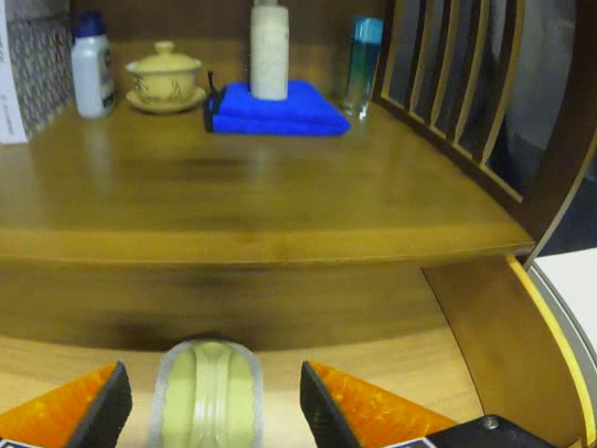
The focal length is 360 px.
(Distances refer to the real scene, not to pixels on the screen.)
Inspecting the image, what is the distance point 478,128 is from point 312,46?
0.258 meters

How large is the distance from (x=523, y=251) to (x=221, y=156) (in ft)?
0.870

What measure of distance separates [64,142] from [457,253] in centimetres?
34.3

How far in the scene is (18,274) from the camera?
260 millimetres

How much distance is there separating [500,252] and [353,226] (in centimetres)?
12.0

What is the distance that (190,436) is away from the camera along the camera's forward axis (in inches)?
6.57

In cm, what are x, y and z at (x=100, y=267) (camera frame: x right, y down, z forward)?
(-10.4, 2.8, 17.1)

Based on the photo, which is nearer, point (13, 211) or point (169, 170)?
point (13, 211)

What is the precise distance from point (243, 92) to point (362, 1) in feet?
0.768

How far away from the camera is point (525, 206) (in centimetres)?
25.9

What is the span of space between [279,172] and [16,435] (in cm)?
25.4

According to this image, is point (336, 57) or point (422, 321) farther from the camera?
point (336, 57)

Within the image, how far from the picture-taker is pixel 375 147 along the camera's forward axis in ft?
1.147

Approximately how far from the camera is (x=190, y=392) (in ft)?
0.625

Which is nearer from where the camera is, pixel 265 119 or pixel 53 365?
pixel 53 365

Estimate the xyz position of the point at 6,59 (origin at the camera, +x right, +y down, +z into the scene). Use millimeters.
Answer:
(-243, -170, 205)

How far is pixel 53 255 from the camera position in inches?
6.50

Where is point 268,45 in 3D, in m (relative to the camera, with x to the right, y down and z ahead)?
(-0.022, -0.221, 0.348)

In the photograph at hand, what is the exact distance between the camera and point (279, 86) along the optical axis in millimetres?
382

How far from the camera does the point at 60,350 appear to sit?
0.216 meters

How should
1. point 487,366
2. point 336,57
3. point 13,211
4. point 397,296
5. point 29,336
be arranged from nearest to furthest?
point 13,211, point 29,336, point 487,366, point 397,296, point 336,57

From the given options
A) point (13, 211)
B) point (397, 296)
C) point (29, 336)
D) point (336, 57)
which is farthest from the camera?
point (336, 57)

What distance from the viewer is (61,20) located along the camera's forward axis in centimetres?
29.1
